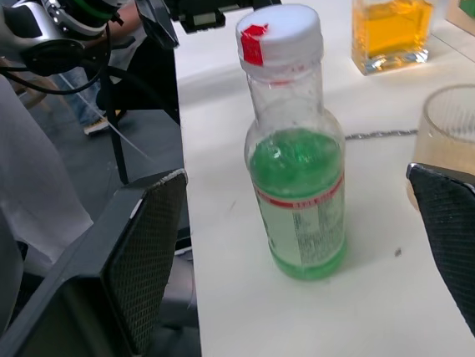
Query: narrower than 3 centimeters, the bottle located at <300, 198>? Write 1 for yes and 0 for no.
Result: 0
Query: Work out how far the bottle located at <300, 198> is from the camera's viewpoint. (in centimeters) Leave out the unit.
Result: 18.8
